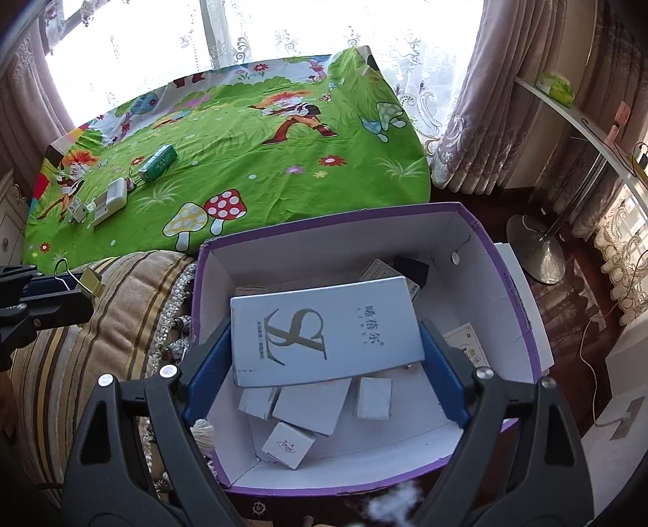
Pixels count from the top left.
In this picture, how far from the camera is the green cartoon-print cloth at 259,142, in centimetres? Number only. 35.6
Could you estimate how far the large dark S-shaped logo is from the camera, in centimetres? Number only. 9.9
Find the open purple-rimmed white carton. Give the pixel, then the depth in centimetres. 522,320, 18.3 centimeters
